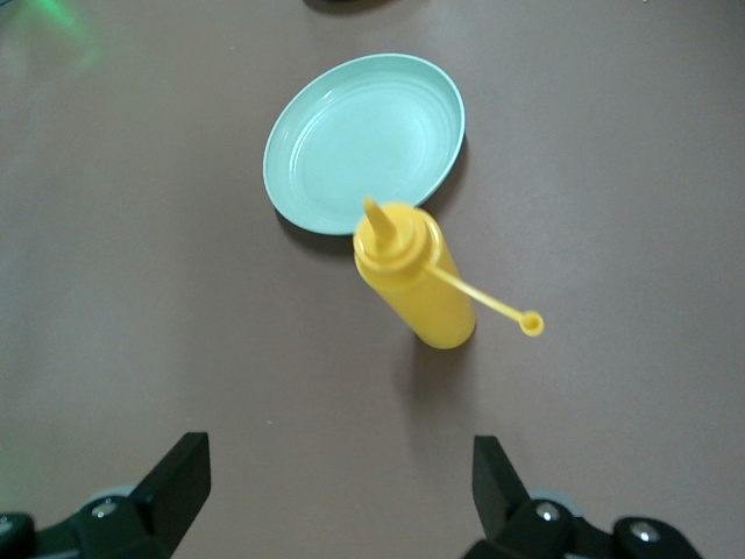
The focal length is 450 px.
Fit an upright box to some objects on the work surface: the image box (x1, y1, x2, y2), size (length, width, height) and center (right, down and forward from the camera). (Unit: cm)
yellow squeeze bottle: [353, 199, 476, 349]; [4.3, 4.0, 16.0]; [3.4, 0.8, 27.9] cm

